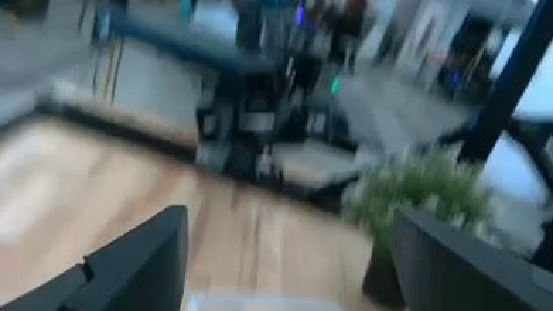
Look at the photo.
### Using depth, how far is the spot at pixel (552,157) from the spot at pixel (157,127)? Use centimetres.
92.3

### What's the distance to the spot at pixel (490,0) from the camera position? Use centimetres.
364.7

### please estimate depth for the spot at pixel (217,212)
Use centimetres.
69.1

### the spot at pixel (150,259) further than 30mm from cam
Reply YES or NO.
YES.

